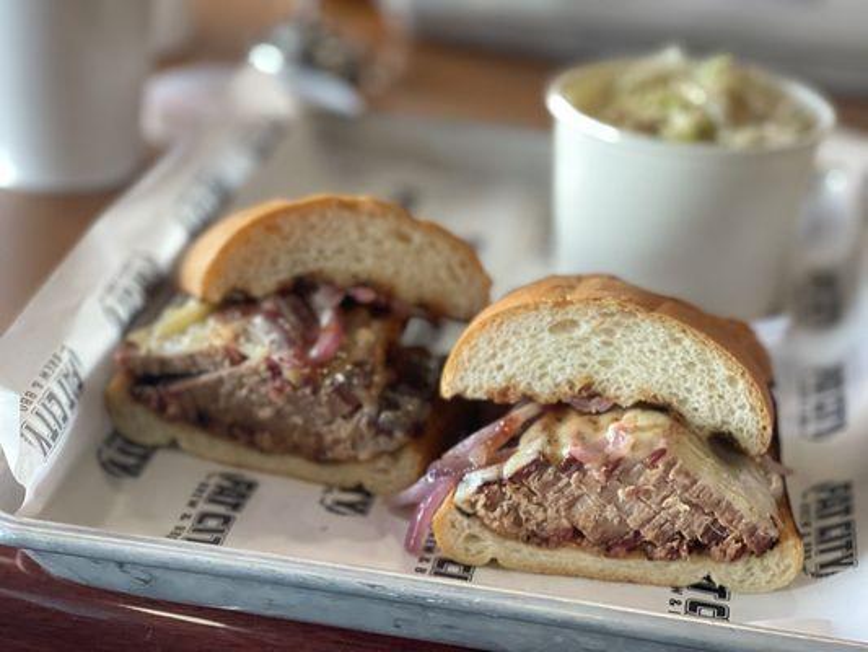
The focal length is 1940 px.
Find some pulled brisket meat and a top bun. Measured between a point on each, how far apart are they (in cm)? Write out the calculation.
Pulled brisket meat: at (297, 377), depth ≈ 62.4 cm
Top bun: at (618, 354), depth ≈ 58.6 cm
Difference across the image ≈ 10.0 cm
Depth difference = 62.4 − 58.6 = 3.8 cm
Distance = √(difference across the image² + depth difference²) = √(10.0² + 3.8²) = 10.7 cm
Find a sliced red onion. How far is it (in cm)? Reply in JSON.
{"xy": [494, 436], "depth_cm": 59.6}
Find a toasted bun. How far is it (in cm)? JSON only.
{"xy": [629, 568], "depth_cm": 58.1}
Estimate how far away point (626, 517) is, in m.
0.582
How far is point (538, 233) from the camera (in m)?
0.810
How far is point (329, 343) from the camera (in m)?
0.629
